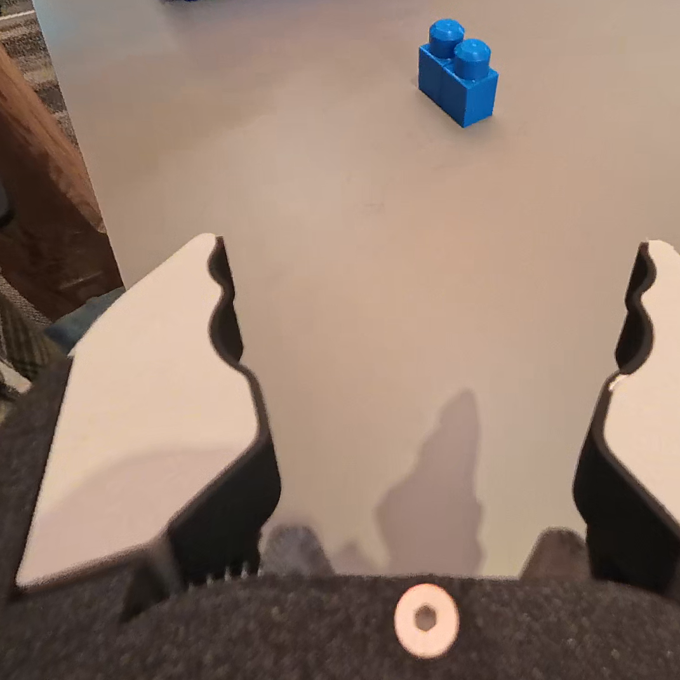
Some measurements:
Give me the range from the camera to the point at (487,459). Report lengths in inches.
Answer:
I'd say 10.3 in.
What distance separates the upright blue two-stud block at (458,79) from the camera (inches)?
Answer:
It's roughly 13.7 in from the lens.
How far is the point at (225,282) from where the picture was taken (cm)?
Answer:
Its depth is about 12.2 cm.
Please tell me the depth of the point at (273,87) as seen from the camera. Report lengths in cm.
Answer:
The depth is 42.0 cm.
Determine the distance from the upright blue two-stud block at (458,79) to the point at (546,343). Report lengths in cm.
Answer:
They're about 20.8 cm apart.
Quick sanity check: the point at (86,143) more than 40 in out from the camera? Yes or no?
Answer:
no
